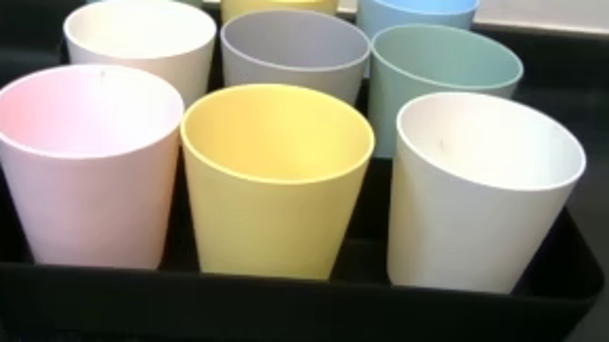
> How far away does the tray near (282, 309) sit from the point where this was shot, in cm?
27.1
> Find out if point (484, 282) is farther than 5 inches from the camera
Yep
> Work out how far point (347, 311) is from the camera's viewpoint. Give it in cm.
27.4
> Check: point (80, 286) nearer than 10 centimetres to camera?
Nope
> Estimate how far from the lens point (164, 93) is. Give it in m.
0.289
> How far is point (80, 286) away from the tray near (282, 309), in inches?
3.1
